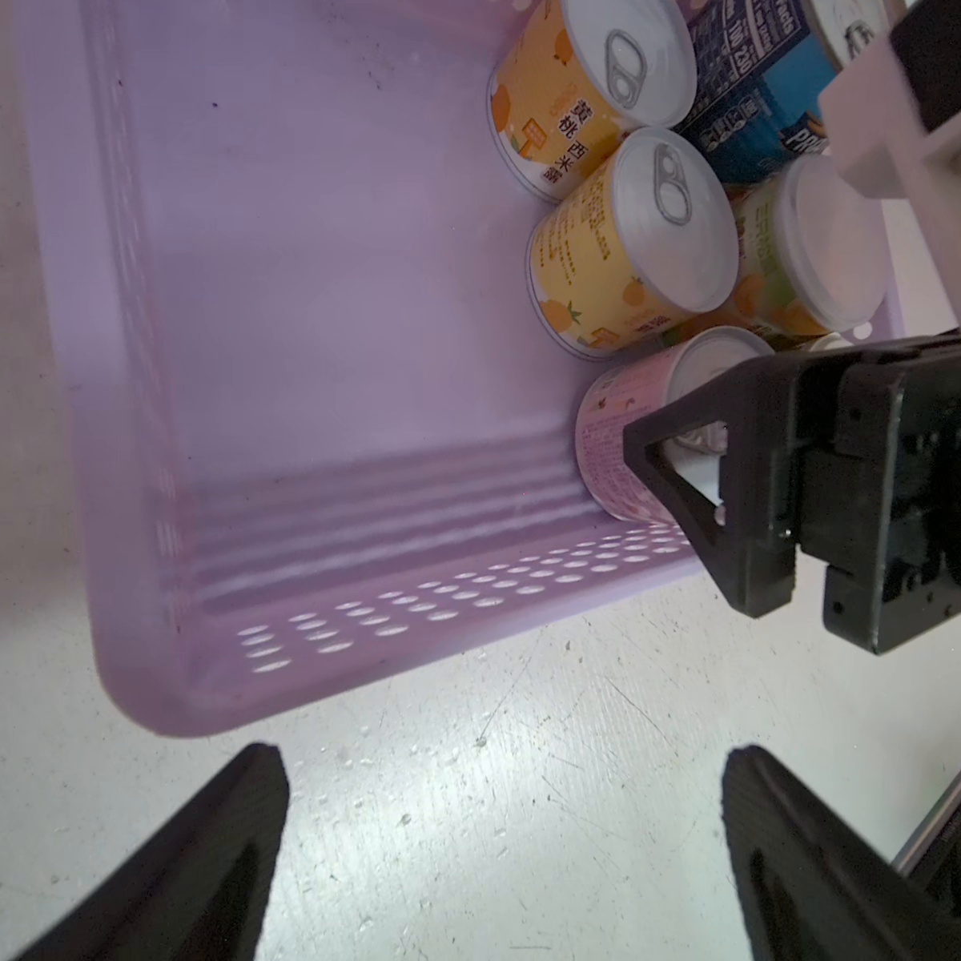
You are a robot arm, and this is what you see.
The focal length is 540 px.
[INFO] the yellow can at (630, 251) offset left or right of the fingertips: Right 2 inches
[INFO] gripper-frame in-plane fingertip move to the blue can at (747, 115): Right 4 inches, up 4 inches
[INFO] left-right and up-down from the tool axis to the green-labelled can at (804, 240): Right 5 inches, up 3 inches
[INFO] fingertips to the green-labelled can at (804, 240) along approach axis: 7 inches
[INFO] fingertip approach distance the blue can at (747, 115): 9 inches
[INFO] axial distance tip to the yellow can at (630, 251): 6 inches
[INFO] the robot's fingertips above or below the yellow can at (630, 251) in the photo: Below
